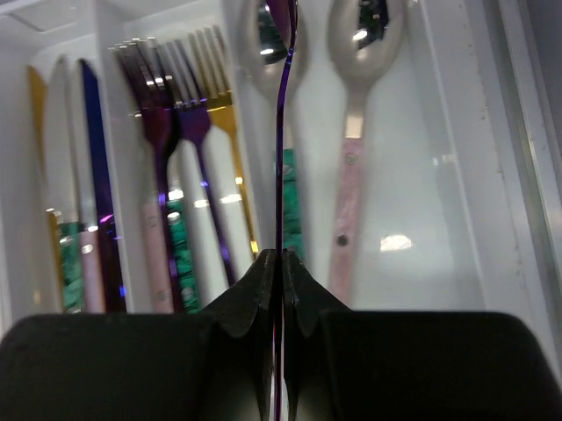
### Which object has the greater depth, the white tray at (456, 175) or the point at (93, 148)?
The point at (93, 148)

### Length of the straight line joining the white tray at (456, 175) and the pink-handled spoon at (351, 175)? [centimetres]
5.6 centimeters

### Guess how far the point at (277, 203) is from the lens. [centimetres]
19.9 centimeters

### camera to the pink-handled spoon at (351, 175) distance pls
[centimetres]
19.9 centimeters

### Compute the norm of the vector from the point at (62, 60) to the point at (93, 148). [centimetres]
6.8 centimeters

### Check whether the point at (27, 217) lies at a greater depth than the point at (415, 175). Yes or no?
Yes

### Give the depth of the point at (536, 246) relative to the camera. [centimetres]
19.8 centimeters

